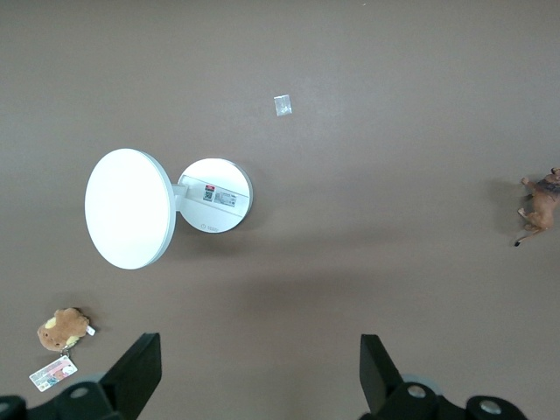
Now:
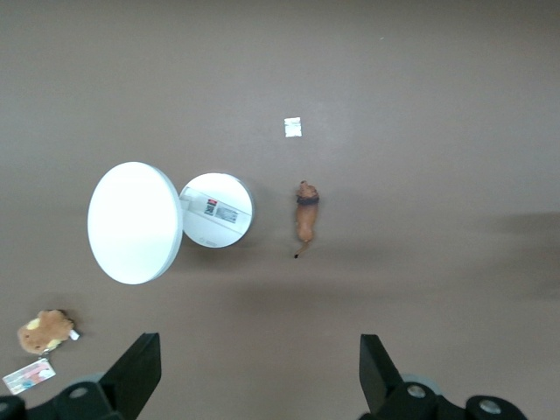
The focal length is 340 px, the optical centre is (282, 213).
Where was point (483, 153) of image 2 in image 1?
[480, 112]
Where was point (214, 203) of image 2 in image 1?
[212, 188]
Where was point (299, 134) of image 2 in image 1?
[290, 111]
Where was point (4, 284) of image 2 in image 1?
[19, 287]
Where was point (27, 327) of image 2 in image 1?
[45, 326]
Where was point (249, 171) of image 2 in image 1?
[244, 154]
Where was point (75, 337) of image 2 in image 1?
[92, 332]
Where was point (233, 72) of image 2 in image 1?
[217, 55]
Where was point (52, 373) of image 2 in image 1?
[74, 369]
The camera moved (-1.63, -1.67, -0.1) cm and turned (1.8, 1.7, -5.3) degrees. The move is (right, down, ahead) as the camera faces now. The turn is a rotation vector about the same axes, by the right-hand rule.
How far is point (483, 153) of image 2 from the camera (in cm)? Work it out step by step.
Same point in image 1: (480, 112)
Lens distortion: small
With the camera's turn undone = (480, 112) rotated by (-1.8, -1.7, 5.3) degrees = (473, 143)
Disparity in x = 473 − 483 = -10 px
Pixels from centre = 473 − 282 = 191 px
Depth = (focal length × move right − pixels from centre × move ahead) / disparity = (340 × (-1.63) − 191 × (-0.1)) / (-10) = (-554.2 − (-19.1)) / (-10) = -535.1 / (-10) = 53.5 cm
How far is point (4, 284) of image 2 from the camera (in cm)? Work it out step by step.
Same point in image 1: (19, 287)
Lens distortion: small
With the camera's turn undone = (19, 287) rotated by (-1.8, -1.7, 5.3) degrees = (-6, 274)
Disparity in x = -6 − 4 = -10 px
Pixels from centre = -6 − 282 = -288 px
Depth = (focal length × move right − pixels from centre × move ahead) / disparity = (340 × (-1.63) − (-288) × (-0.1)) / (-10) = (-554.2 − 28.8) / (-10) = -583 / (-10) = 58.3 cm
